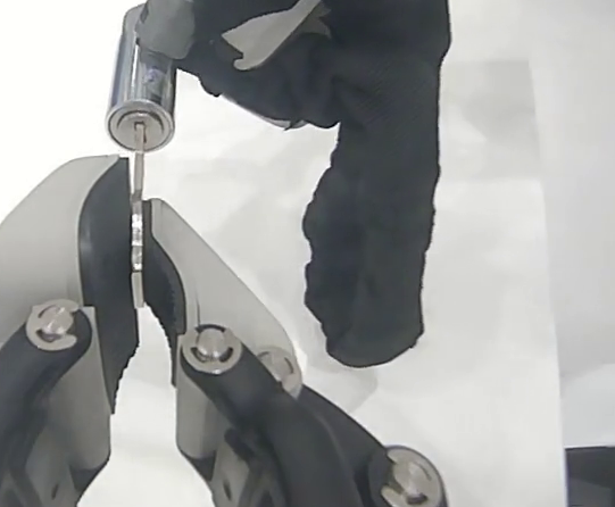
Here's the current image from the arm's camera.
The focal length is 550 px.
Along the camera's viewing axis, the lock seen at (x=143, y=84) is 5 inches out.
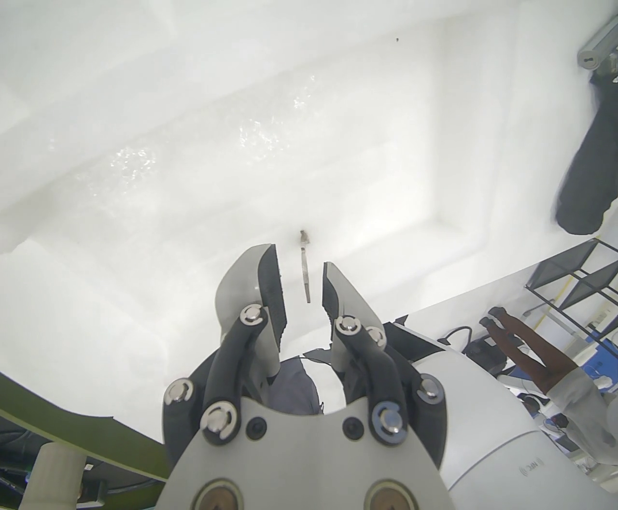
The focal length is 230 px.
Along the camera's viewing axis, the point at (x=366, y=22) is 4 inches out.
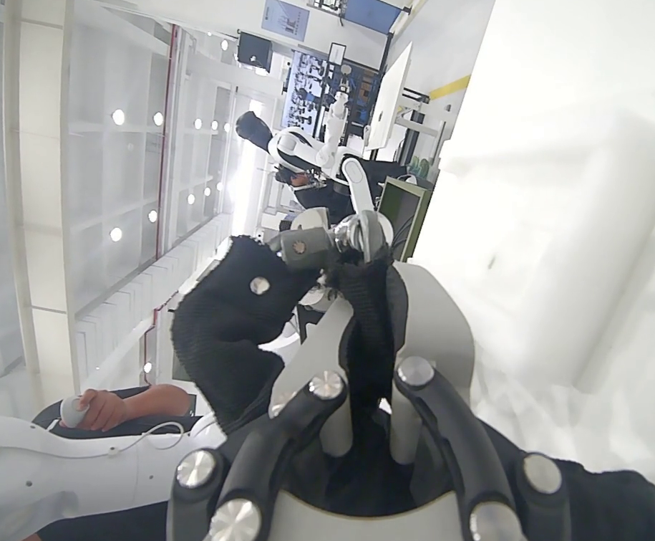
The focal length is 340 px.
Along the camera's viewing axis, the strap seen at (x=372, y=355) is 5 inches out.
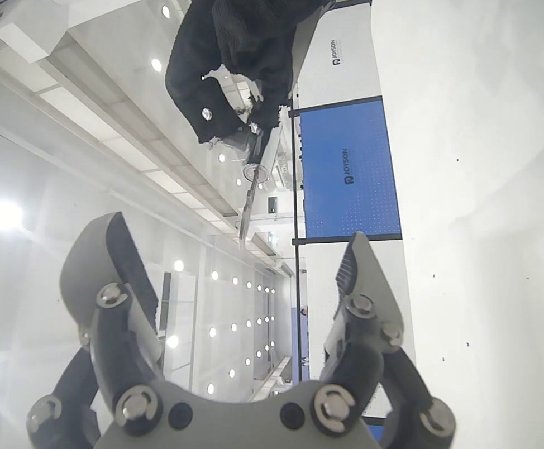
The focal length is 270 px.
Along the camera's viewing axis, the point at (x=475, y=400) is 11 inches out.
